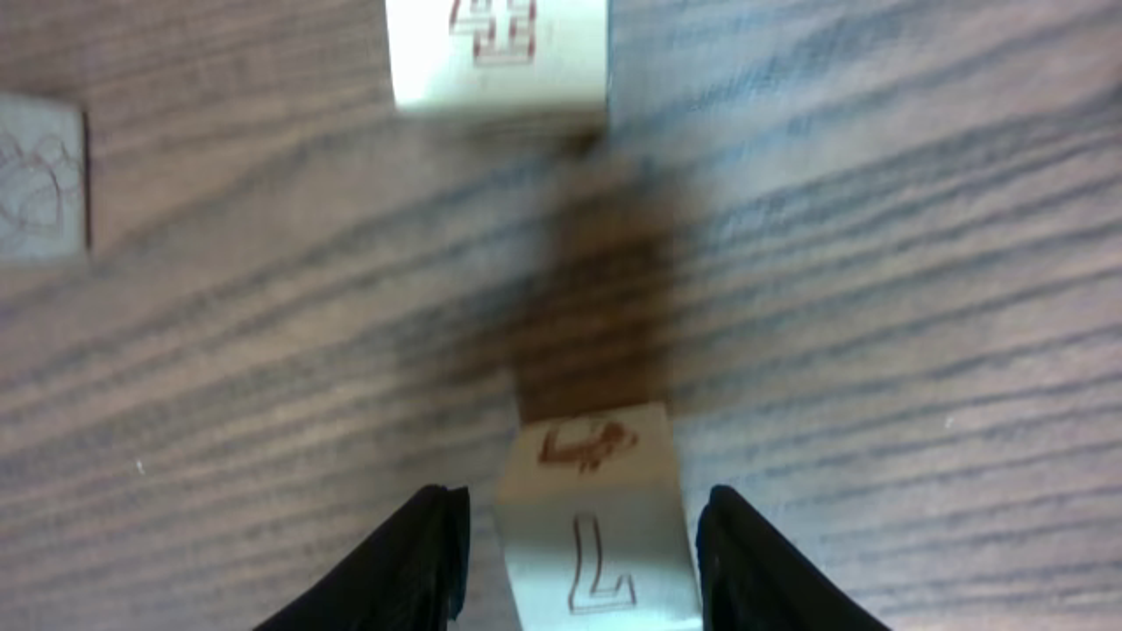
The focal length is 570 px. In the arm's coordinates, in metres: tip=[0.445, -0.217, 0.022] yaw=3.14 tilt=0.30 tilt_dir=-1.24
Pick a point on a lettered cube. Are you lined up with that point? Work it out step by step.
Lettered cube: pixel (596, 458)
Going straight down, the gripper lands at: (557, 518)
Offset right in the image ≈ 0.006 m
Offset up in the image ≈ 0.011 m
Image right, in the arm's axes = (cos(yaw), sin(yaw)) = (cos(3.14), sin(3.14)) = (-1.000, 0.002)
Image up, in the arm's axes = (-sin(yaw), cos(yaw)) = (-0.002, -1.000)
Move = offset right * image right + offset up * image up = 0.006 * (-1.000, 0.002) + 0.011 * (-0.002, -1.000) = (-0.006, -0.011) m
Target = tip + move = (0.445, -0.217) + (-0.006, -0.011) = (0.439, -0.228) m
Length of the move = sqrt((-0.006)^2 + (-0.011)^2) = 0.013 m
Lined up (within 0.02 m)? 0.013 < 0.02, so yes
